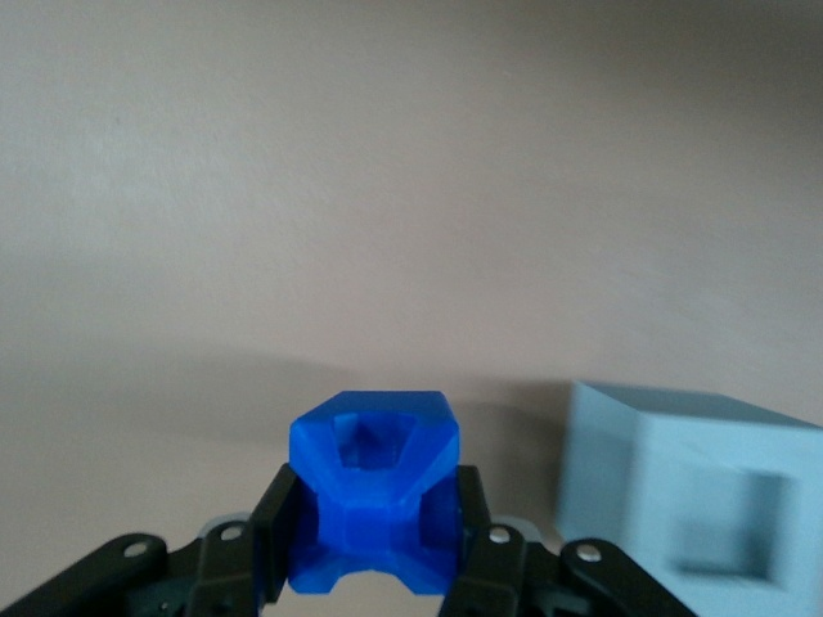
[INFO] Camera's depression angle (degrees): 86
